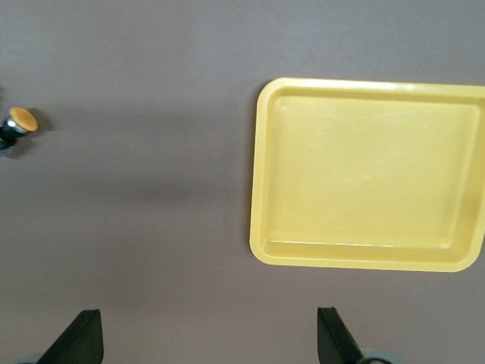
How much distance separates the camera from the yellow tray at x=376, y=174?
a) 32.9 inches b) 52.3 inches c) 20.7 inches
c
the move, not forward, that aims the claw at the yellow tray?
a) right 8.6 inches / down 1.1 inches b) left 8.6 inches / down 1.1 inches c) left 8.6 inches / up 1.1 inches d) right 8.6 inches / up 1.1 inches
d
